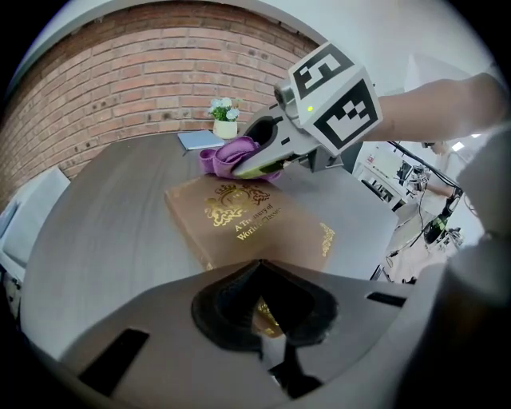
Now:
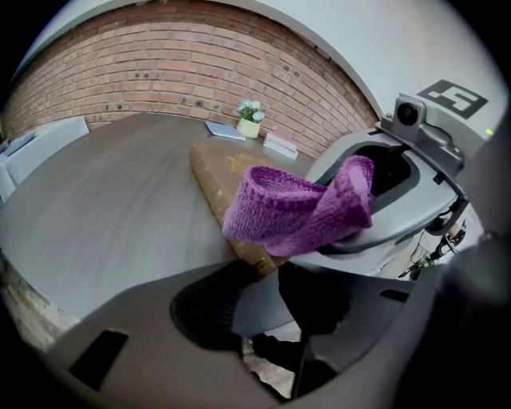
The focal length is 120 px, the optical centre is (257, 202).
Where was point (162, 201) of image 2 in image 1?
[158, 272]
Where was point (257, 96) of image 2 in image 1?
[226, 90]
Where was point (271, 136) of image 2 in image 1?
hidden
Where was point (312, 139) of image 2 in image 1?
hidden
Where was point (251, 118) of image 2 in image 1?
[225, 118]
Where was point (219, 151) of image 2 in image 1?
[196, 192]
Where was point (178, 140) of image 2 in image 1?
[152, 173]
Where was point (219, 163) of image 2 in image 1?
[199, 216]
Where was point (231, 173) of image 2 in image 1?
[216, 230]
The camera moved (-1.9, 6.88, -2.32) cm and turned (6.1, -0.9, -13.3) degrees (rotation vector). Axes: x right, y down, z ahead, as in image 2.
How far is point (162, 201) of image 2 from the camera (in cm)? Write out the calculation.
In image 1: (158, 272)
Lens distortion: too large to triangulate
Depth by eye: about 12.8 cm
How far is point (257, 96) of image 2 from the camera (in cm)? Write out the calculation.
In image 1: (226, 90)
Lens distortion: too large to triangulate
Depth by eye: about 55.0 cm
